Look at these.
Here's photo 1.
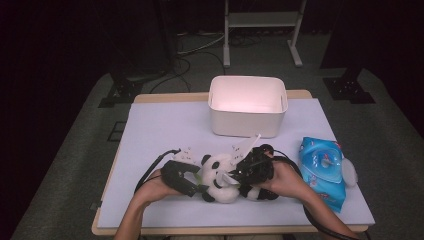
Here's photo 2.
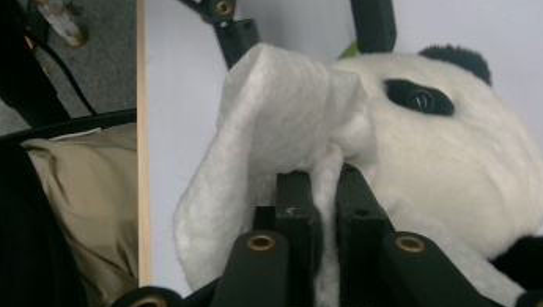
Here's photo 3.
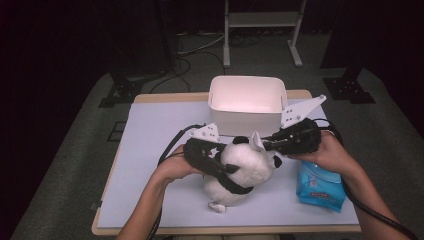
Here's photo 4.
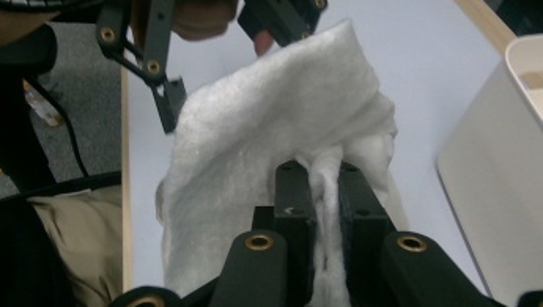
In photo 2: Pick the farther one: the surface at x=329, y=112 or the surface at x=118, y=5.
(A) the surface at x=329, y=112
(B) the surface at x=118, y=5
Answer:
B
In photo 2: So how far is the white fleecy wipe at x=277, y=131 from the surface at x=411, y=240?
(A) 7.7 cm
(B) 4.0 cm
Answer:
B
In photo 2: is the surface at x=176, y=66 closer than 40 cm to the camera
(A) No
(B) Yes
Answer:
B
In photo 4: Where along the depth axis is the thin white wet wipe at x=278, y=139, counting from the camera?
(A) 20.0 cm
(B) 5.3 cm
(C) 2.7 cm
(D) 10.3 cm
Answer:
D
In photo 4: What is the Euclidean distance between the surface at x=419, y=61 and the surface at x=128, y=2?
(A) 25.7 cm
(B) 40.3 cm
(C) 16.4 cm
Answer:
B
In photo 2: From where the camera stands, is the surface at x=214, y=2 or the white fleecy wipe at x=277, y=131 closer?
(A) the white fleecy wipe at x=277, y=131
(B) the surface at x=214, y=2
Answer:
A
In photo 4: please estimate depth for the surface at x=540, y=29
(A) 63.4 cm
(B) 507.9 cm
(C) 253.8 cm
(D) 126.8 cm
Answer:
D
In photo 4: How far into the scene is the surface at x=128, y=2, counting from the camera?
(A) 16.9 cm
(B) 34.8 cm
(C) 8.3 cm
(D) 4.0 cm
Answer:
A
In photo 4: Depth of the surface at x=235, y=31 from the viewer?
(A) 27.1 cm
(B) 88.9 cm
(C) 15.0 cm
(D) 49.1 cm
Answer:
D
